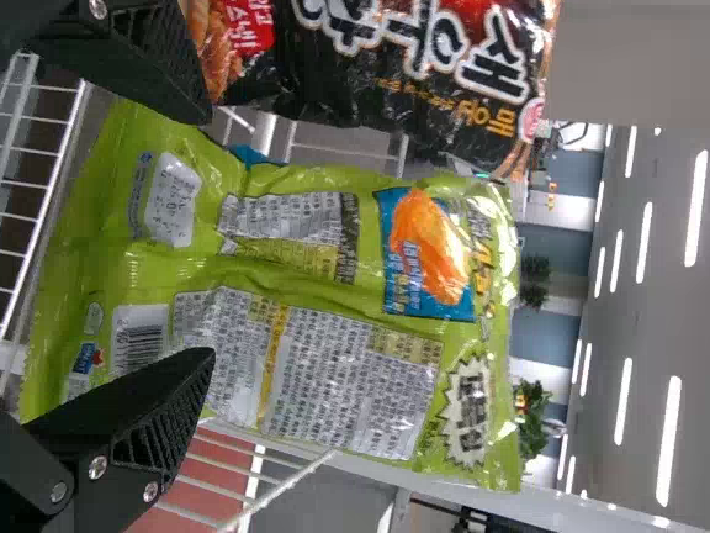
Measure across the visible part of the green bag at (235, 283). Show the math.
Actual size ≈ 22.3 cm
Edge pixels: (44, 256), (510, 324)
Apparent size = √((510 − 44)² + (324 − 256)²) = 471 px
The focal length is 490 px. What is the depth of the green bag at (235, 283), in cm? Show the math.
Distance = focal length × actual size ÷ apparent size = 490 × 22.3 ÷ 471 = 23.2 cm
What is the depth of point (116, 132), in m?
0.20
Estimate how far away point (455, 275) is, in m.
0.24
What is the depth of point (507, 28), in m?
0.25
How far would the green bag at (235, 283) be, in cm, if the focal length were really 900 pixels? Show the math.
Distance = focal length × actual size ÷ apparent size = 900 × 22.3 ÷ 471 = 42.6 cm
